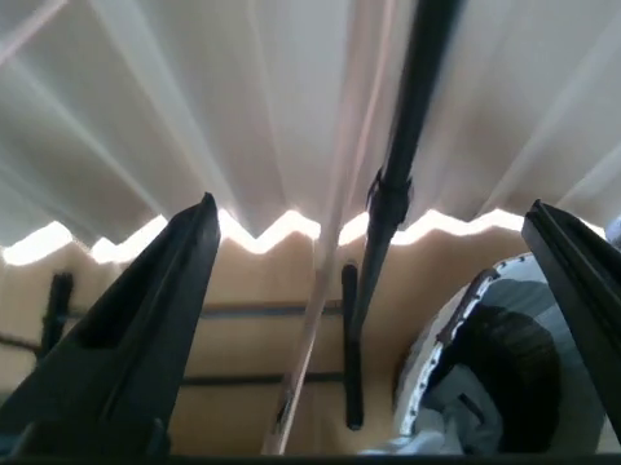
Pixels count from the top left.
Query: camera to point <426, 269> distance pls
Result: 1073 mm
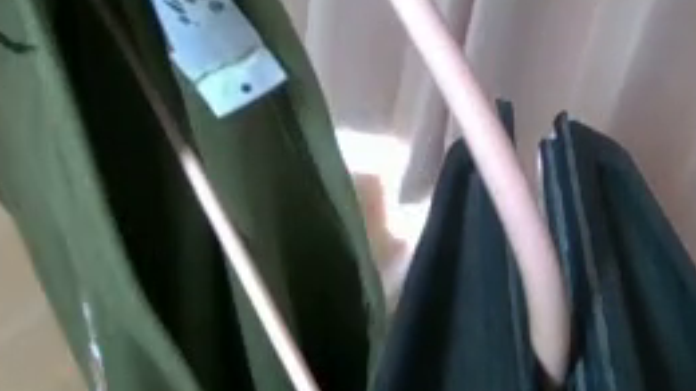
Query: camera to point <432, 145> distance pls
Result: 1205 mm
